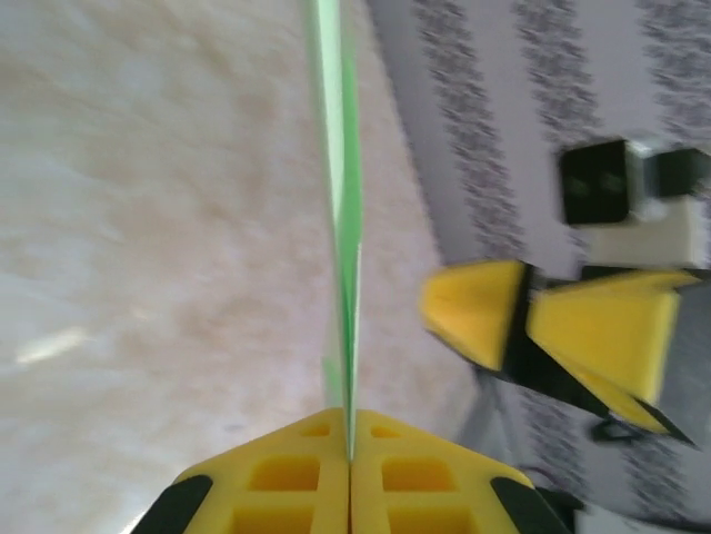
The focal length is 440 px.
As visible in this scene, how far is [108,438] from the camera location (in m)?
0.229

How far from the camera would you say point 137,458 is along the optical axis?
240 mm

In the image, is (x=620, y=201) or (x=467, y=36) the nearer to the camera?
(x=620, y=201)

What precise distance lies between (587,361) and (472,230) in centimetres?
61.0

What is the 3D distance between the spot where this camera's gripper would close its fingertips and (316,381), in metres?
0.289

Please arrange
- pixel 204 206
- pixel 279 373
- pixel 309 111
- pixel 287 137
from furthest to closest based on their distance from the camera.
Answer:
pixel 309 111 → pixel 287 137 → pixel 279 373 → pixel 204 206

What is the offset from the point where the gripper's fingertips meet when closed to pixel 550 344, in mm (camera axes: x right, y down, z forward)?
(57, -13, 30)

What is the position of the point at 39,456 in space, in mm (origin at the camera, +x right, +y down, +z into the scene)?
(-145, 87, 203)

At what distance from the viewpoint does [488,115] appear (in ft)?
2.057

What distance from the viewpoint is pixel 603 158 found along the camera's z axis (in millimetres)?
186

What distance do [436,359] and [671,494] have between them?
0.467 meters

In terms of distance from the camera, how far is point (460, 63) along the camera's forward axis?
615 millimetres

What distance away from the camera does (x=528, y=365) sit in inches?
8.15

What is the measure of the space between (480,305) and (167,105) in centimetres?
24.5

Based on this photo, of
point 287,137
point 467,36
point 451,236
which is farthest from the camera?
point 451,236

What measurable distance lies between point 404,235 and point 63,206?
1.335 feet

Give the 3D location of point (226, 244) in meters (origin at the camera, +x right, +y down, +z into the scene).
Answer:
(-0.089, -0.019, 0.320)

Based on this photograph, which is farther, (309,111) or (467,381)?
(467,381)

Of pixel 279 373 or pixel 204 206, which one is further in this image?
pixel 279 373

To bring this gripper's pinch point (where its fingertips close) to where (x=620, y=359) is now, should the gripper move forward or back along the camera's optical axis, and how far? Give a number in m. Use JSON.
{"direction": "forward", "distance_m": 0.020}

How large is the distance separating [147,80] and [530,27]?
488 millimetres

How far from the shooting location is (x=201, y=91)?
1.069ft

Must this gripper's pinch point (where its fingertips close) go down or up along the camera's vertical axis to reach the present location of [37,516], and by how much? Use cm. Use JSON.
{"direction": "down", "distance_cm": 7.9}

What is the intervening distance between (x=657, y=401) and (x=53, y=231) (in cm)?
26.5

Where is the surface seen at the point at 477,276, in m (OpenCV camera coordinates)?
(0.064, 0.003, 0.216)

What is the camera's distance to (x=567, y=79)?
0.557 m

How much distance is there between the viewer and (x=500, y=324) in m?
0.211
